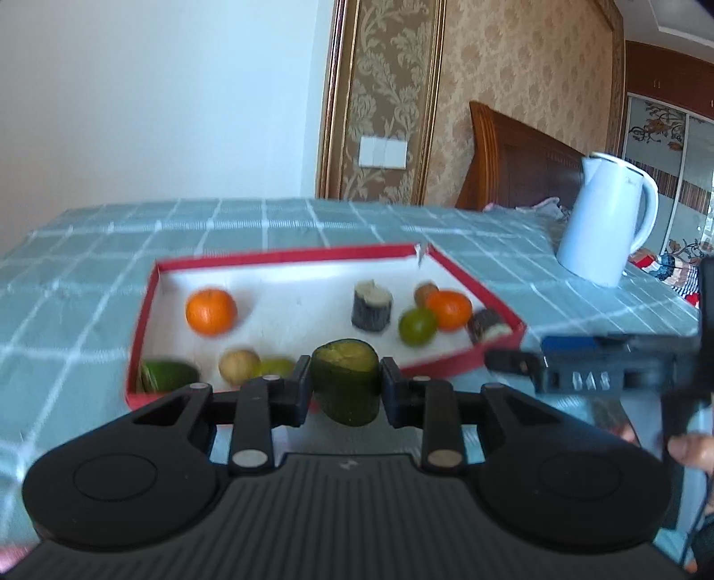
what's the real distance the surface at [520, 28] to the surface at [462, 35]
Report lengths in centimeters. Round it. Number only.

46

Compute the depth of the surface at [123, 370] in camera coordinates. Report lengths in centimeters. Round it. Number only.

20

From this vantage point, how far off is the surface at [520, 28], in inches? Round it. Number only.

41

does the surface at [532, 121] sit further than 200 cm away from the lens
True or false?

false

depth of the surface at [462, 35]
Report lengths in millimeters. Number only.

939

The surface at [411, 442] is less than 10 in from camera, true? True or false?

true

